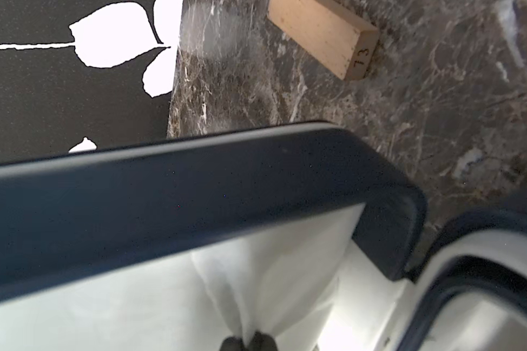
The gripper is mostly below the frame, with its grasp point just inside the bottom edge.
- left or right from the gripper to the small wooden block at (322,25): right
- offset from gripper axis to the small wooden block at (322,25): right by 38 mm, up by 55 mm
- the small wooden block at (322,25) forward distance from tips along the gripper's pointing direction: 128 mm
